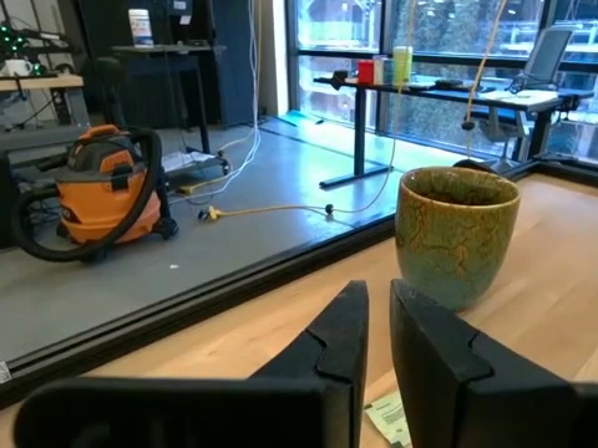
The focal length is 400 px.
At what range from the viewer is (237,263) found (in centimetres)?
224.0

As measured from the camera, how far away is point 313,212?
289.4cm

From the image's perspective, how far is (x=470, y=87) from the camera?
91.06 inches

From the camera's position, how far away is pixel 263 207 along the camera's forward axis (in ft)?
9.752

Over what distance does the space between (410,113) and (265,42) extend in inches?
88.39

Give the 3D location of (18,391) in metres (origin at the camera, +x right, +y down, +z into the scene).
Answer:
(-0.193, 0.116, 0.291)

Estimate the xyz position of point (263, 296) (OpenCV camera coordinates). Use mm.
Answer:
(-34, 71, 396)

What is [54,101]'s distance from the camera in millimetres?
3043

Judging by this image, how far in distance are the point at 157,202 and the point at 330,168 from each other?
174.0cm

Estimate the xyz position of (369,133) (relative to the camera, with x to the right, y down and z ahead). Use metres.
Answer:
(0.804, -1.024, 4.534)

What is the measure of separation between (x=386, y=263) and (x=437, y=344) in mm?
385

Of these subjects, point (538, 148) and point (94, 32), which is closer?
point (538, 148)

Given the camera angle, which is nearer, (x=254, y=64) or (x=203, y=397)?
(x=203, y=397)

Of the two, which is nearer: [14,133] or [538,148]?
[538,148]

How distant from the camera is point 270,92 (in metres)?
5.411

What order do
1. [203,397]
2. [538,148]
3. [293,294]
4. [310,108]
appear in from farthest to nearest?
[310,108] → [538,148] → [293,294] → [203,397]

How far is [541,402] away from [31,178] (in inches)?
116.91

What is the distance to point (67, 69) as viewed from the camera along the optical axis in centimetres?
304.2

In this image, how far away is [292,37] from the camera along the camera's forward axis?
5.173 meters

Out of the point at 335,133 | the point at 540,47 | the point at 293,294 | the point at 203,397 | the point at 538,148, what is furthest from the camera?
the point at 335,133

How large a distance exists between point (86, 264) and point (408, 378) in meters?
2.480

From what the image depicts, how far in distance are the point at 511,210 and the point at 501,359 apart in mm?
279

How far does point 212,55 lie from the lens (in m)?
3.256
